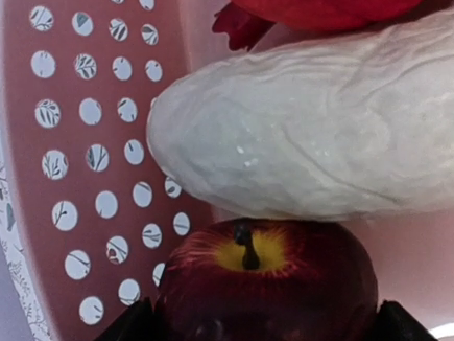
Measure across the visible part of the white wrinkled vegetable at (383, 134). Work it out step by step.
True size ≈ 4.0 cm
Opposite edges: (361, 33), (400, 211)
Size in the image = √((400 - 361)² + (211 - 33)²) = 182 px
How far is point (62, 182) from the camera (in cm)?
8.8
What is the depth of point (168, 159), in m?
0.090
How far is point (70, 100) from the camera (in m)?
0.094
